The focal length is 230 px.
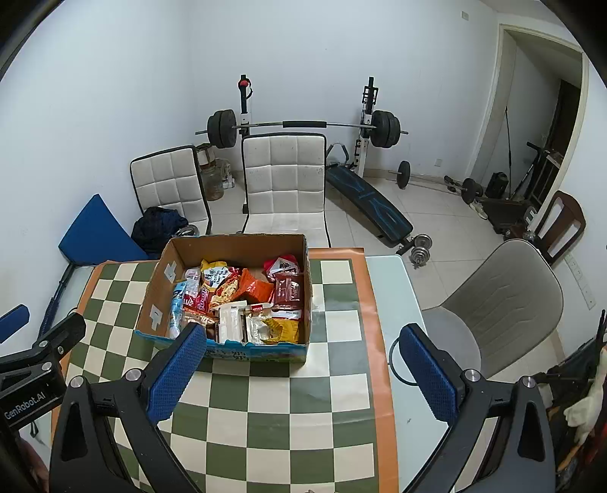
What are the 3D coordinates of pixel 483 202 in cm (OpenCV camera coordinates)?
(210.4, -64.0, 205.5)

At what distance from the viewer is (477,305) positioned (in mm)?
707

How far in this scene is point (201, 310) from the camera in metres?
0.447

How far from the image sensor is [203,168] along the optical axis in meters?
1.817

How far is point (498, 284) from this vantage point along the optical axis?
2.019 feet

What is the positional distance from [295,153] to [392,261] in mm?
693

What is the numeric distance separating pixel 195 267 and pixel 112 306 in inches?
11.57

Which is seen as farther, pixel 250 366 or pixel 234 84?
pixel 234 84

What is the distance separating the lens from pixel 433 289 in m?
1.410

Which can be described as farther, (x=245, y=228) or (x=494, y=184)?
(x=494, y=184)

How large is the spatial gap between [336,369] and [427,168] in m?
2.606

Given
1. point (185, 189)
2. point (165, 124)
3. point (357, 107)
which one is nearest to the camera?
point (185, 189)

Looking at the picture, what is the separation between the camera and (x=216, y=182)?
6.409 feet

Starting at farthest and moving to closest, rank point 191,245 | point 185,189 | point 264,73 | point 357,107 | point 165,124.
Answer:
point 357,107, point 264,73, point 165,124, point 185,189, point 191,245

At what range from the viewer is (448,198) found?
2.192m

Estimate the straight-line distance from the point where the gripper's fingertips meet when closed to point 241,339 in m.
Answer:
0.351

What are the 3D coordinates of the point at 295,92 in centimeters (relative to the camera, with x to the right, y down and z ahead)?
(-5.0, -141.4, 164.2)

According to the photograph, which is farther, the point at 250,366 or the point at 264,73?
the point at 264,73

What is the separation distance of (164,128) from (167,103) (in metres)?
0.198

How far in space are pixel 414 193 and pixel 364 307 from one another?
82.70 inches

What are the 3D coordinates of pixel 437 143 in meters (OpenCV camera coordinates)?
(1.480, -1.245, 2.010)

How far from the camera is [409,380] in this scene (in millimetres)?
405

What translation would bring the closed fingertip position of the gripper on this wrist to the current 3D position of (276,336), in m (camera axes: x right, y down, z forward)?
(-0.050, 0.118, 0.310)

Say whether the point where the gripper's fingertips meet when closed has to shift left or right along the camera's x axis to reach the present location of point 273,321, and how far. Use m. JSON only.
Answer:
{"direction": "left", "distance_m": 0.054}

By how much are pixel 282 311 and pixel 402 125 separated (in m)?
2.252

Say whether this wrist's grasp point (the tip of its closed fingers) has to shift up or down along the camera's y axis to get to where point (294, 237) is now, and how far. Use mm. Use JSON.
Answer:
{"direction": "up", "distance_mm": 82}

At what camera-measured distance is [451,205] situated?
6.916 feet
